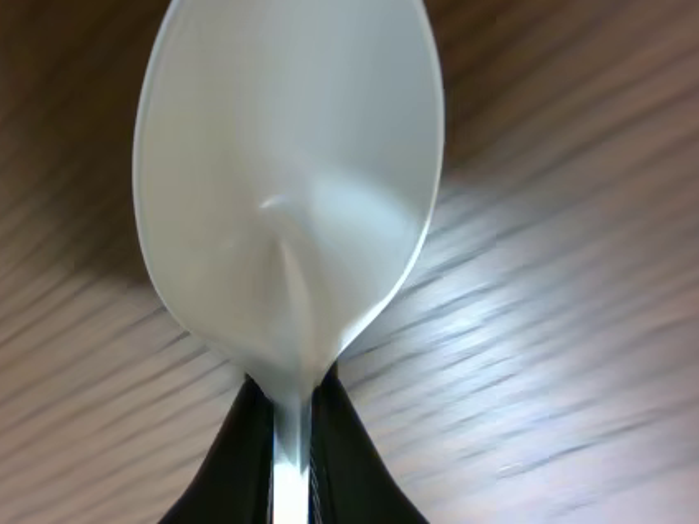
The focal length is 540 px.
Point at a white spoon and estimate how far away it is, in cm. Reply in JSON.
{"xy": [290, 127], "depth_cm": 7.1}
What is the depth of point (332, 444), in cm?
6.8
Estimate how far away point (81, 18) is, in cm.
6.9
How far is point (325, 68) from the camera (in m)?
0.067
